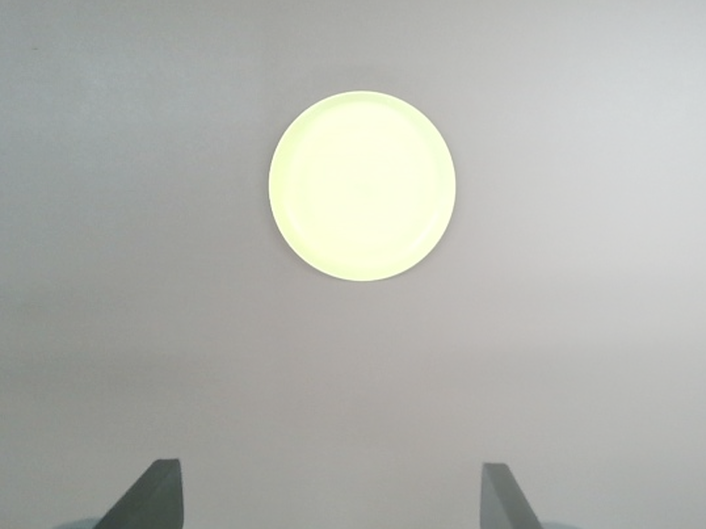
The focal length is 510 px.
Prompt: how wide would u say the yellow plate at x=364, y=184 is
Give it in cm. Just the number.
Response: 18.8

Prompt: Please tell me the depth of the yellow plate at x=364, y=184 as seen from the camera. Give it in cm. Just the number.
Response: 51.7

